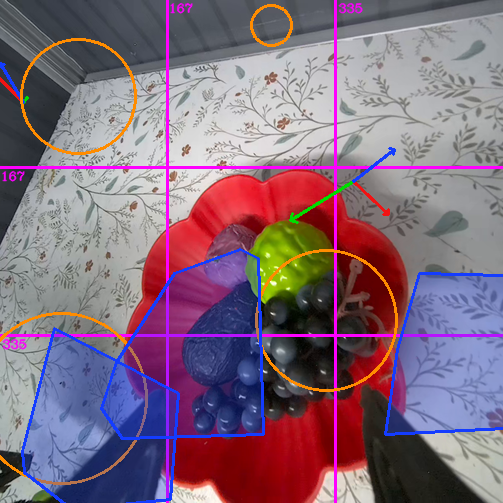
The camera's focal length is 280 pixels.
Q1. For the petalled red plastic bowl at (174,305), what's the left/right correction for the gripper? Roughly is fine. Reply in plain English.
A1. The side offset from the fingertips to the petalled red plastic bowl at (174,305) works out to 4 inches left.

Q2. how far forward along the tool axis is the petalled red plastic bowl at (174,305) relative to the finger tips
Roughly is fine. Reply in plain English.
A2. The fingertips would draw level with the petalled red plastic bowl at (174,305) after a forward move of 7 inches.

